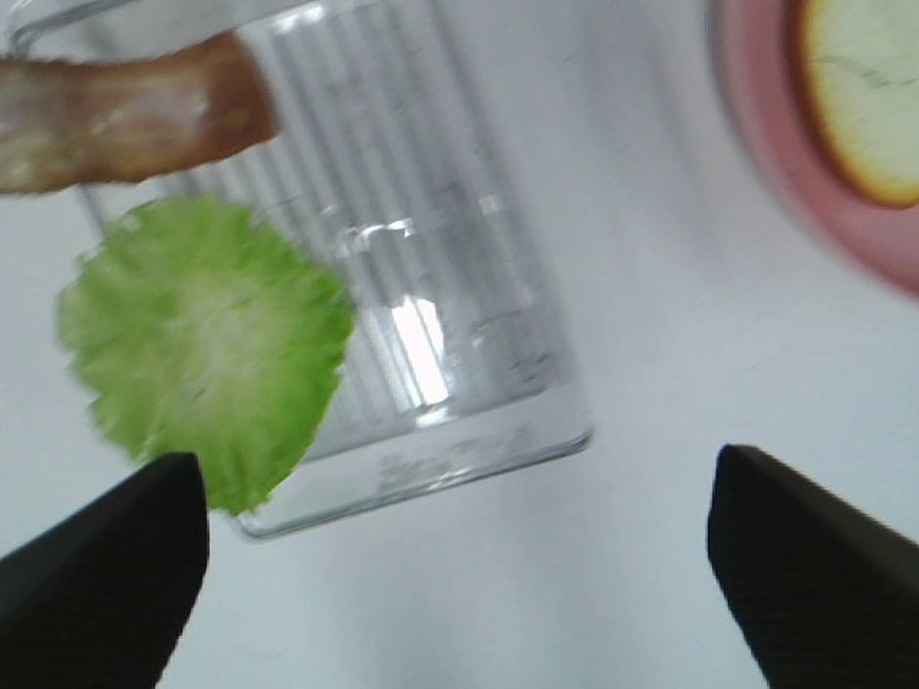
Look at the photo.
Query: Identify which of the bread located at x=856, y=46 and the green lettuce leaf located at x=206, y=333 is closer to the gripper's fingertips.
Result: green lettuce leaf
Query: What direction should the gripper shift laterally to get closer to the brown bacon strip located at x=138, y=121?
Result: left
Query: vertically in the picture, does the brown bacon strip located at x=138, y=121 go down or up to reach the green lettuce leaf located at x=206, y=333?
Result: down
